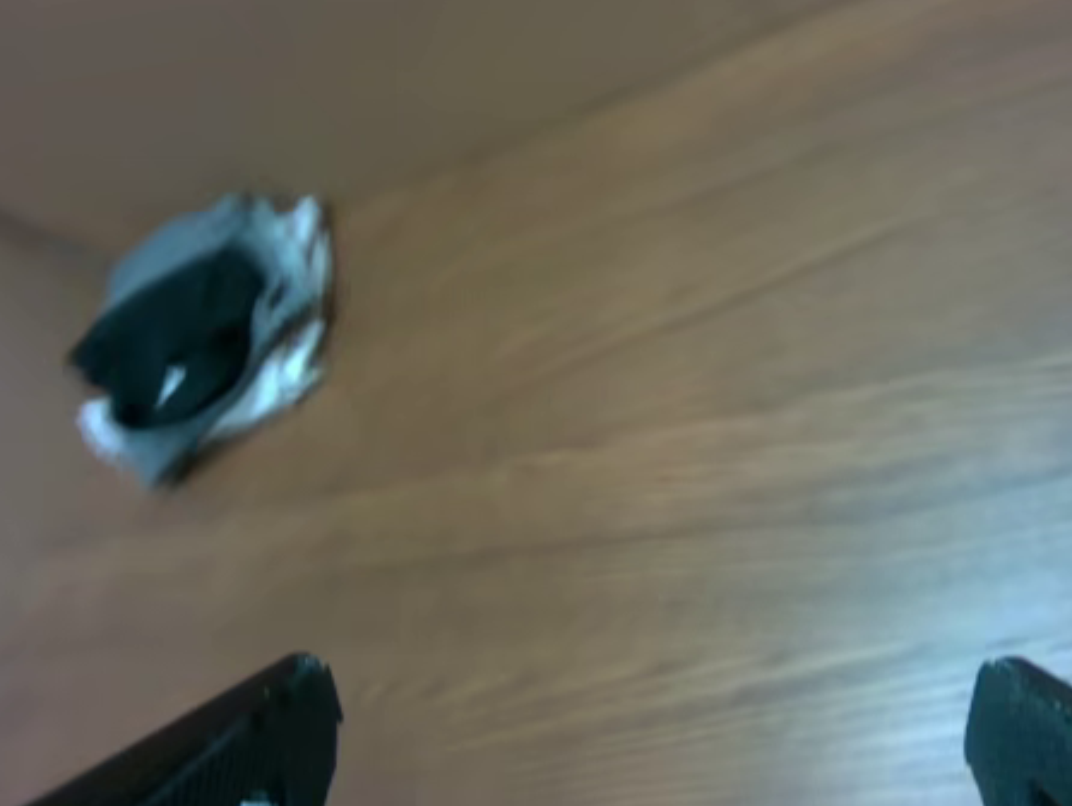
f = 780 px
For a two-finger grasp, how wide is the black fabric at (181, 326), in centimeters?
18.5cm, roughly.
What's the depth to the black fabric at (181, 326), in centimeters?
Roughly 76.2cm from the viewpoint.
